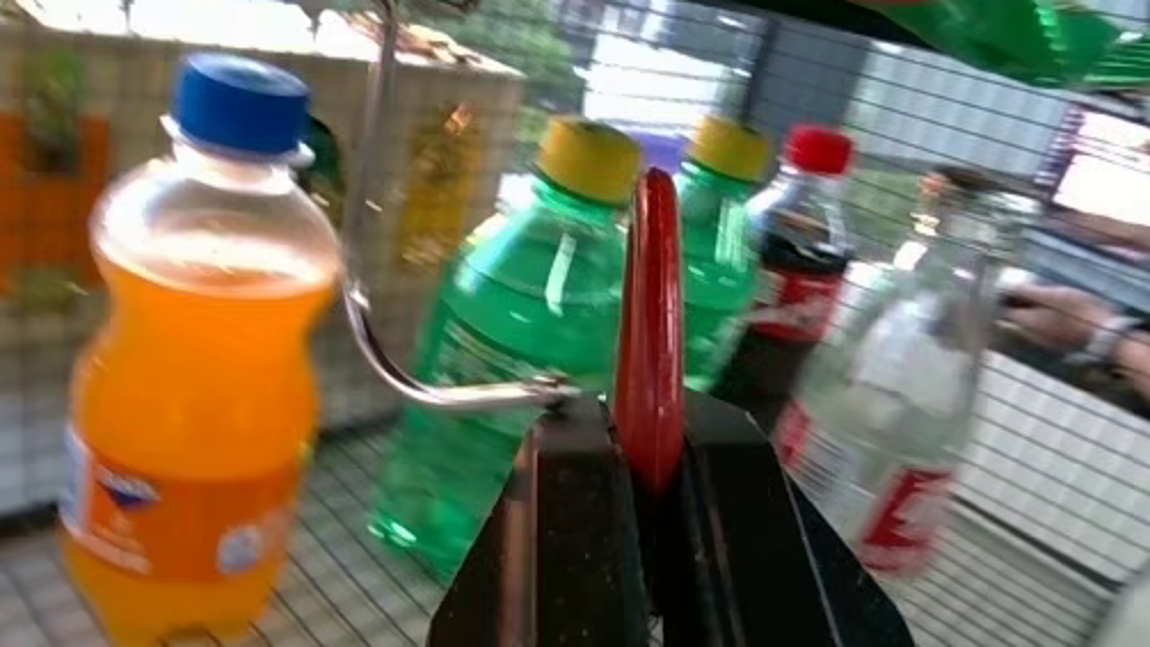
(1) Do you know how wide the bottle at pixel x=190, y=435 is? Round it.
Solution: 5 centimeters
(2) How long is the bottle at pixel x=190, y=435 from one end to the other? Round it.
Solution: 15 centimeters
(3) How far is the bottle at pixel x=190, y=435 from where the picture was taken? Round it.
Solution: 22 centimeters
